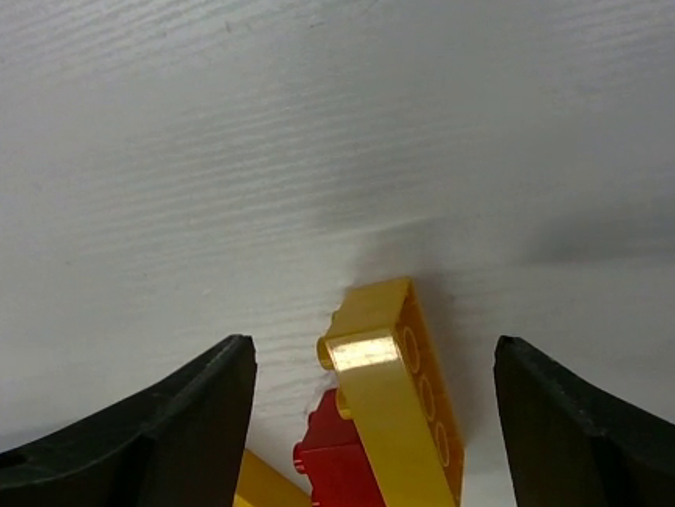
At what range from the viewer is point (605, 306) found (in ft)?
0.542

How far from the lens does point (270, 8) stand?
0.520 feet

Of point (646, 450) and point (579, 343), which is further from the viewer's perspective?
point (579, 343)

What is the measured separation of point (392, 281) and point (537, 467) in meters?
0.077

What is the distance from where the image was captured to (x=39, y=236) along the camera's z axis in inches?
7.86

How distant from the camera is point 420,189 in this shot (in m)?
0.166

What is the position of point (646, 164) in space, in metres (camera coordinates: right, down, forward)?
(0.078, -0.022, 0.150)

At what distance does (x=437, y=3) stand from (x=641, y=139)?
0.061 metres

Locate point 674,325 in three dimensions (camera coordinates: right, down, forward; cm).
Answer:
(9.2, 2.0, 16.2)

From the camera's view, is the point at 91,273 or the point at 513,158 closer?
the point at 513,158

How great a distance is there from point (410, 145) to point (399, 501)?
0.314 feet

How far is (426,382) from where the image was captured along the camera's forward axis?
0.163m

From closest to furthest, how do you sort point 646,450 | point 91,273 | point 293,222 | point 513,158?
point 646,450 < point 513,158 < point 293,222 < point 91,273

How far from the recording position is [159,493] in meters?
0.089

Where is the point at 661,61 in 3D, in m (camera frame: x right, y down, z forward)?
(0.077, -0.046, 0.141)

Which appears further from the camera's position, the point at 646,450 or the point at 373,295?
the point at 373,295

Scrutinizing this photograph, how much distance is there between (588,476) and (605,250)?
94 mm

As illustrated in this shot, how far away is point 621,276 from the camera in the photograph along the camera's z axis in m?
0.161

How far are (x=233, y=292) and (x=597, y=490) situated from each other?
0.133m

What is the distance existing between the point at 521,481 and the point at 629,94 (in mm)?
95

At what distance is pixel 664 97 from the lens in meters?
0.144

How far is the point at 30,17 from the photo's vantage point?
0.175 metres

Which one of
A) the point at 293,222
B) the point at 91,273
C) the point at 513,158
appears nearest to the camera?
the point at 513,158
